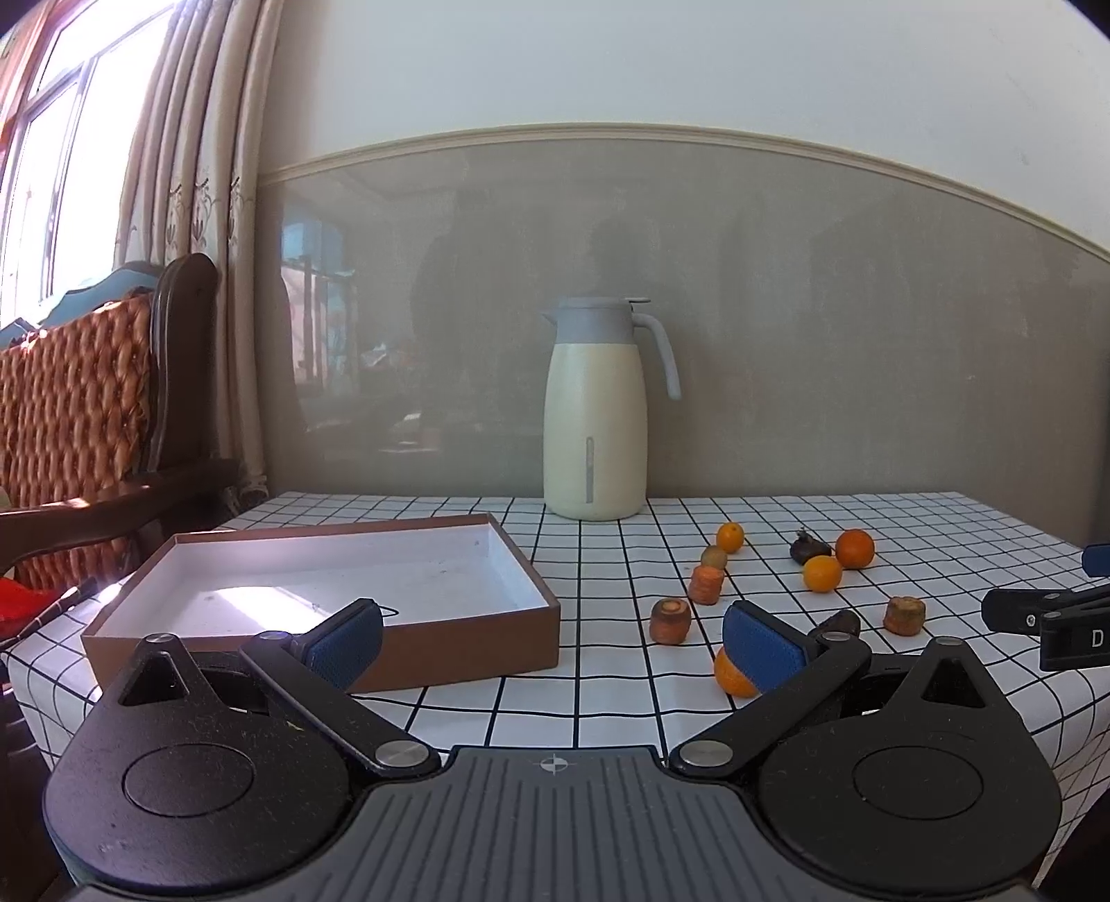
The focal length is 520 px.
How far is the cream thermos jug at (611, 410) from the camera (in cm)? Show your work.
Actual size ~ 27.2 cm
Edges: (611, 298), (611, 519)
Apparent size = 519 - 298 = 221 px
Depth = focal length * actual size / apparent size = 520 * 27.2 / 221 = 64.0 cm
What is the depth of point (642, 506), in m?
0.68
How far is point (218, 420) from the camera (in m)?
0.72
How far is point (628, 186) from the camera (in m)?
0.68
